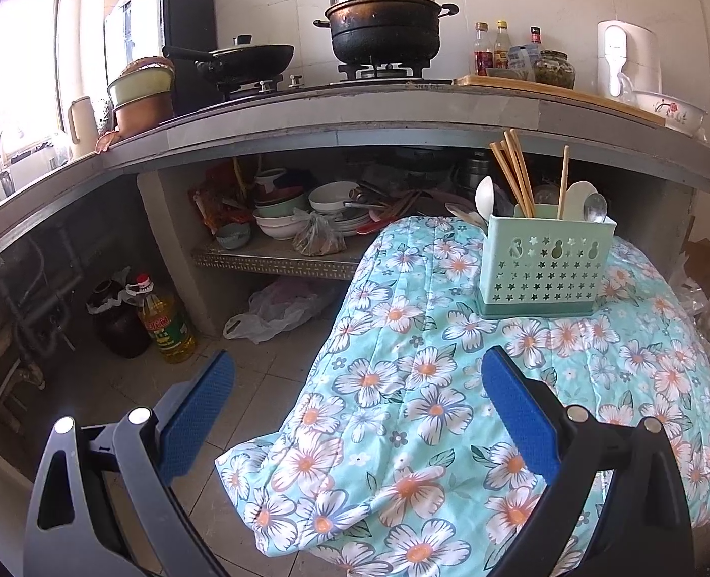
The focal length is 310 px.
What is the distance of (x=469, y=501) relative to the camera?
203 mm

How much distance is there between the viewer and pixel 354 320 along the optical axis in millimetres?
414

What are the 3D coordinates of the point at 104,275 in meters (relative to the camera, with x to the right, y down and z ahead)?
(-1.101, -0.031, 1.028)

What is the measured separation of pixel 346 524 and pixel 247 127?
64.7 cm

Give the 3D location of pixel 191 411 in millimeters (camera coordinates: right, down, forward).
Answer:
(-49, 38, 79)

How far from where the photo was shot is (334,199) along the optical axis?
34.93 inches

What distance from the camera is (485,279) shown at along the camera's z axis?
1.235ft

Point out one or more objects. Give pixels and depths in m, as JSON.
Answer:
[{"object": "oil bottle", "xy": [163, 318], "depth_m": 0.905}]

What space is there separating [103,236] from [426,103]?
1.420 m

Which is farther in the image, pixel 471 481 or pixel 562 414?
pixel 471 481

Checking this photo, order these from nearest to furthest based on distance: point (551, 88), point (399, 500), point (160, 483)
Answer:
point (160, 483) < point (399, 500) < point (551, 88)

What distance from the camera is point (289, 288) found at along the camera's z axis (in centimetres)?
117.6

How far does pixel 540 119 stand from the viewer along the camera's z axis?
39.1cm

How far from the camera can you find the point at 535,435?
0.070m

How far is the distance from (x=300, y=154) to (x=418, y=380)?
1070 millimetres

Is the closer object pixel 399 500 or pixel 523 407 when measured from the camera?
pixel 523 407

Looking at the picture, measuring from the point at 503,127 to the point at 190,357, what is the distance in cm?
116.9

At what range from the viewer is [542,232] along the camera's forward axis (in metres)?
0.313
